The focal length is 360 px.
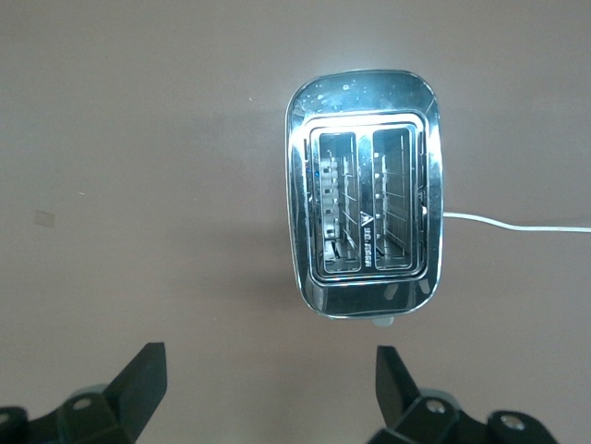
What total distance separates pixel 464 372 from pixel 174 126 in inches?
23.52

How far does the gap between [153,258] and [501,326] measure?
55.9cm

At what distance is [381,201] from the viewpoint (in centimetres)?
45.2

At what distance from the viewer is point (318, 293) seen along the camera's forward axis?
1.214 feet

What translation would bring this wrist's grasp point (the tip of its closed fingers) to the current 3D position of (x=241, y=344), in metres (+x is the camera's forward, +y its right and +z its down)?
(0.410, -0.080, 0.135)

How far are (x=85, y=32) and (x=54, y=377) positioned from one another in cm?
54.2

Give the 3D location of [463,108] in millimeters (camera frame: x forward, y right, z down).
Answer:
(515, 239, -166)

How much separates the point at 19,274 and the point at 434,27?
0.73 metres

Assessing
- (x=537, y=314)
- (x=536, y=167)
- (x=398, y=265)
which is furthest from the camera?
(x=537, y=314)

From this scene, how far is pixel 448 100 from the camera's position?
514 mm

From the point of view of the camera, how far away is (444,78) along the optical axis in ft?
1.67

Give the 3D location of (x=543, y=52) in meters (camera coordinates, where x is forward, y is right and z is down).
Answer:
(0.502, 0.348, -0.242)

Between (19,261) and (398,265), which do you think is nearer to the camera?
(398,265)

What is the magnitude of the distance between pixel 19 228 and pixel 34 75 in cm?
23.0

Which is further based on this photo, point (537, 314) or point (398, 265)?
point (537, 314)

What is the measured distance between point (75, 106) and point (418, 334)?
2.059 feet

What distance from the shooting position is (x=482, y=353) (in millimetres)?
572

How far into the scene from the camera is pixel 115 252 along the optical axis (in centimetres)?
55.2

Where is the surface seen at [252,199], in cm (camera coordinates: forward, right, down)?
(53.8, -6.8, -3.6)

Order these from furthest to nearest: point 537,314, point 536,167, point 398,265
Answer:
1. point 537,314
2. point 536,167
3. point 398,265

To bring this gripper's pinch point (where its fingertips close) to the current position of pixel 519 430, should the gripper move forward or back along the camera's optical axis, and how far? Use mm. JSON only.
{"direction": "back", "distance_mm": 71}

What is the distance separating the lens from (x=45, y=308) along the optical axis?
0.57 meters

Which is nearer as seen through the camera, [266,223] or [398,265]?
[398,265]

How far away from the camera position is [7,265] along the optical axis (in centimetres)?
55.5

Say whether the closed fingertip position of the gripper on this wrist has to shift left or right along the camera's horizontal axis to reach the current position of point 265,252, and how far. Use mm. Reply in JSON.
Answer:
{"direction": "left", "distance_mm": 39}

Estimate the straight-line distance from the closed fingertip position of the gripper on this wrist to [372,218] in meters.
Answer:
0.23

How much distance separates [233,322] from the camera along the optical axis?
568 mm
